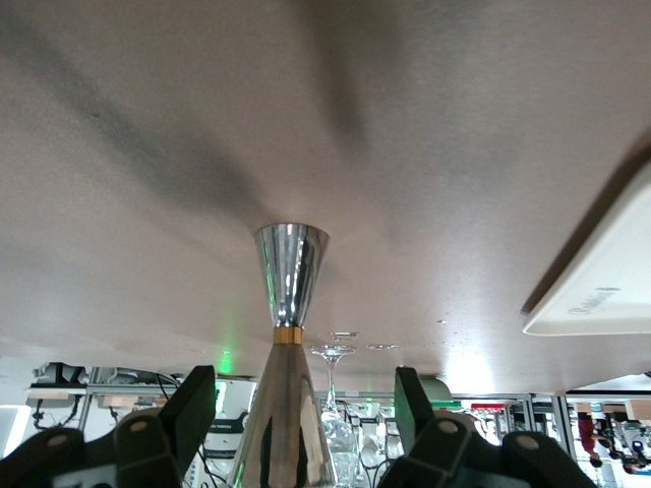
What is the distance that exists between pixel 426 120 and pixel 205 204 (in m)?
0.106

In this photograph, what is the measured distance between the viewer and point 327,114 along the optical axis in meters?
0.125

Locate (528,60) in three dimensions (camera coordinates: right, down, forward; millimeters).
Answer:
(53, -50, 104)

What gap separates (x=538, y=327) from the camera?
368mm

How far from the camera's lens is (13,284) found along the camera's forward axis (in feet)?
1.003

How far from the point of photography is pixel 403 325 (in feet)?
1.377

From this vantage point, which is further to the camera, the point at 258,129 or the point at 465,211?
the point at 465,211

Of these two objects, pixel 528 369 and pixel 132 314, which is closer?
pixel 132 314

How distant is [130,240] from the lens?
0.222 meters

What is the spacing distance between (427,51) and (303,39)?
3.2cm

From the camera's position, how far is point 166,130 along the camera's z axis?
0.133m

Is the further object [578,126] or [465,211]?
[465,211]

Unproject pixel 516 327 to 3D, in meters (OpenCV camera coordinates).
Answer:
(0.200, 0.085, 0.419)

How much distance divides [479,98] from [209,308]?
309 mm

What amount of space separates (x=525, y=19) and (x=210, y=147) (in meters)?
0.103

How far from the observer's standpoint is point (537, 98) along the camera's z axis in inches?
4.56

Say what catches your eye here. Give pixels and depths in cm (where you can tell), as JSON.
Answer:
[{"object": "jigger", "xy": [290, 336], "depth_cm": 18.9}, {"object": "glass", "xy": [341, 432]}]

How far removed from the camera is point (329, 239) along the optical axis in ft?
0.701
